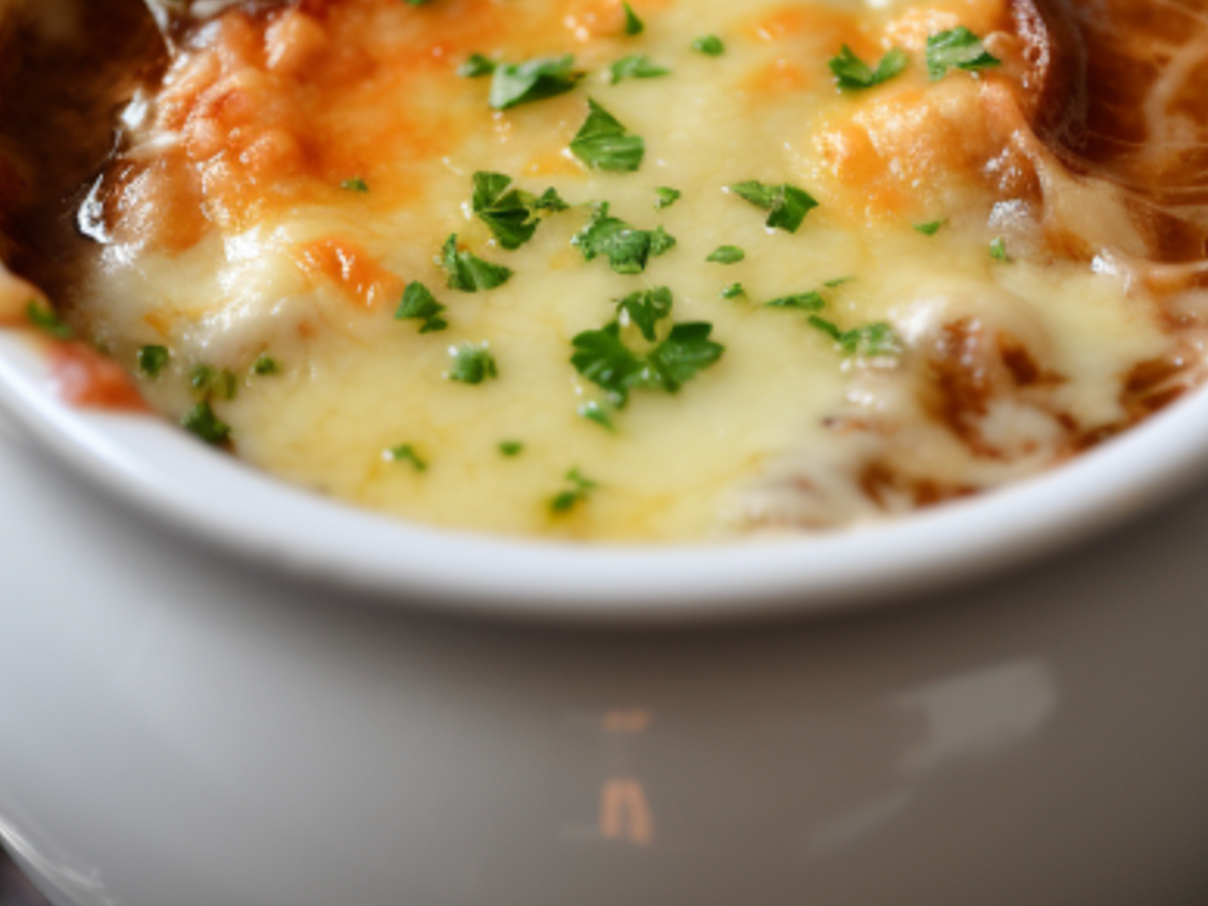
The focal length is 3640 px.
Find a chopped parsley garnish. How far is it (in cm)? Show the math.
Location: (642, 365)
Edge pixels: (574, 365), (720, 353)
Size in pixels = √((720 − 574)² + (365 − 353)²) = 146 px
Physical size ≈ 1.0 cm
Depth = focal length × physical size ÷ size in pixels = 3640 × 1.0 ÷ 146 = 24.9 cm
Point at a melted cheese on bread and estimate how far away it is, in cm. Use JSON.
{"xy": [639, 200], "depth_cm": 27.5}
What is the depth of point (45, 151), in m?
0.286
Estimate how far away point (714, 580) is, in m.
0.229
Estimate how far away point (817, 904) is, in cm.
24.1
